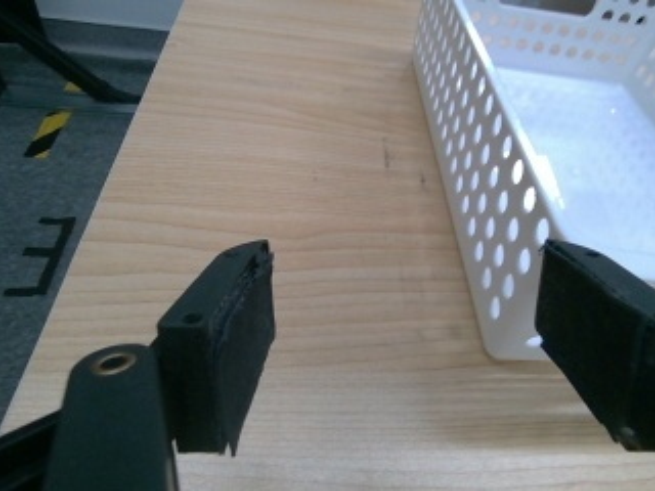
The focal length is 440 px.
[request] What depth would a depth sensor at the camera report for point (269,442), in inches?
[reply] 6.2
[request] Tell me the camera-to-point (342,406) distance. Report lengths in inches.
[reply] 6.6
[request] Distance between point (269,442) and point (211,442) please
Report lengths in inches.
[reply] 3.7
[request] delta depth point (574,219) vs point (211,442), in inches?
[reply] 7.0
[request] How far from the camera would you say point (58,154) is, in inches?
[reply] 42.4
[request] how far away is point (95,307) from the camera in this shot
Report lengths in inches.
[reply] 7.2
